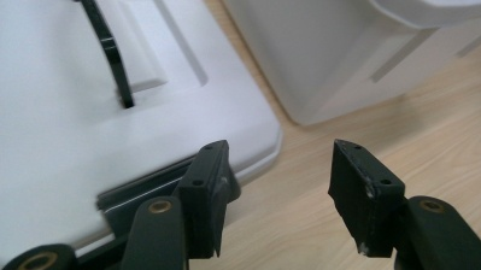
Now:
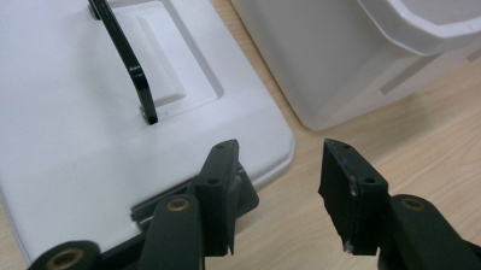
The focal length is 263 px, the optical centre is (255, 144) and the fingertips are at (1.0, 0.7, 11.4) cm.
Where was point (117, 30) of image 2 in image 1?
[92, 6]
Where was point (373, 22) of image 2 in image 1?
out of view
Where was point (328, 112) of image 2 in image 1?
[315, 105]
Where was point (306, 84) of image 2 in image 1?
[295, 75]
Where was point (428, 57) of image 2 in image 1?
[424, 31]
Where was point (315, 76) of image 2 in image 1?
[303, 65]
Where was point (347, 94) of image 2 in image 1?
[337, 81]
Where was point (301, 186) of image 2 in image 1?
[290, 182]
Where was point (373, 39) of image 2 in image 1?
[364, 13]
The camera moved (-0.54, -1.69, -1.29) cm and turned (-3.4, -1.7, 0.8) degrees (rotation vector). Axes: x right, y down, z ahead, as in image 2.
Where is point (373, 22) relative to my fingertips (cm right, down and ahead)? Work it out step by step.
Same point in image 1: out of view, so can't triangulate
Estimated depth ≈ 12.8 cm
Right of the camera = (x - centre x) * depth / focal length = (373 - 255) * 12.8 / 263 = 5.7 cm
Down from the camera = (y - centre y) * depth / focal length = (22 - 144) * 12.8 / 263 = -5.9 cm
Offset = (right, down, depth) - fingertips = (5.7, -5.9, 12.8) - (1.0, 0.7, 11.4) = (4.7, -6.6, 1.4) cm
Between the fingers? no
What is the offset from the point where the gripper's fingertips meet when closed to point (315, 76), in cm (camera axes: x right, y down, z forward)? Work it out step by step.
Same point in image 1: (303, 65)
Lens distortion: small
With the camera's turn undone = (303, 65) rotated by (3.4, 1.7, -0.8) degrees = (311, 46)
Shift in y = 46 - 76 = -30 px
Pixels from centre = 46 - 144 = -98 px
Depth = (focal length * move down - pixels from centre * move ahead) / shift = (263 * (-1.69) - (-98) * (-1.29)) / (-30) = (-444.47 - 126.42) / (-30) = -570.89 / (-30) = 19.0 cm
Right of the camera = (x - centre x) * depth / focal length = (315 - 255) * 19.0 / 263 = 4.3 cm
Down from the camera = (y - centre y) * depth / focal length = (76 - 144) * 19.0 / 263 = -4.9 cm
Offset = (right, down, depth) - fingertips = (4.3, -4.9, 19.0) - (1.0, 0.7, 11.4) = (3.3, -5.6, 7.6) cm
Between the fingers? no
